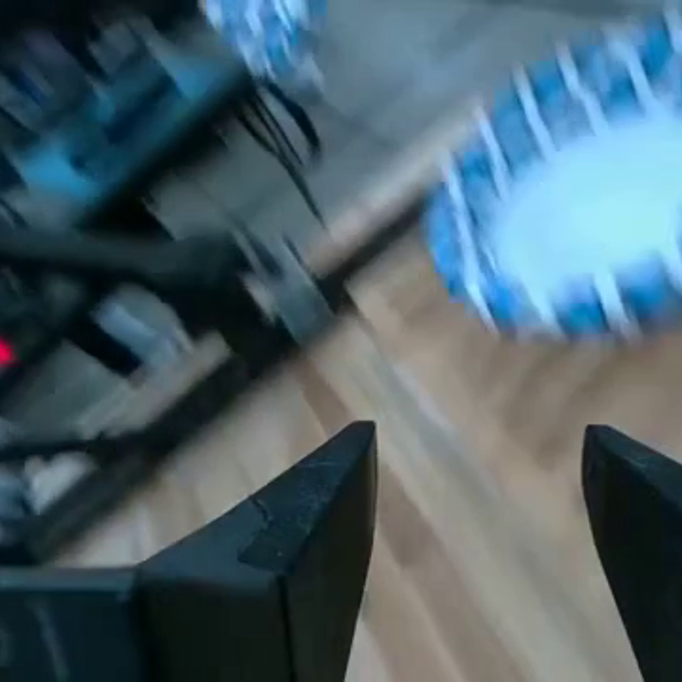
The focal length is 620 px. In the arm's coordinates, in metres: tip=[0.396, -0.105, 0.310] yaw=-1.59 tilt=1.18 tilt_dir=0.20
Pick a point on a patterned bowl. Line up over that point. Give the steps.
Patterned bowl: pixel (639, 190)
Where the gripper would land: below the picture
Error right in the picture ≈ 0.046 m
Error up in the picture ≈ 0.190 m
Picture right, in the arm's axes = (cos(yaw), sin(yaw)) = (cos(-1.59), sin(-1.59)) = (-0.019, -1.000)
Picture up, in the arm's axes = (-sin(yaw), cos(yaw)) = (1.000, -0.019)
Move = error right × picture right + error up × picture up = 0.046 × (-0.019, -1.000) + 0.190 × (1.000, -0.019) = (0.189, -0.050) m
Target = tip + move = (0.396, -0.105) + (0.189, -0.050) = (0.585, -0.155) m
Length of the move = √(0.189² + (-0.050)²) = 0.196 m
Already lined up (within 0.02 m)? 0.196 ≥ 0.02, so no
